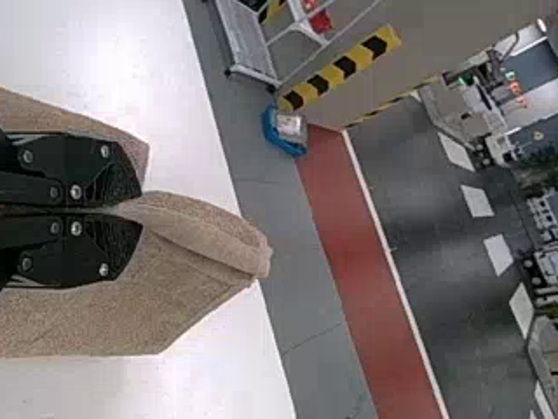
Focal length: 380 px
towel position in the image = x=95, y=318
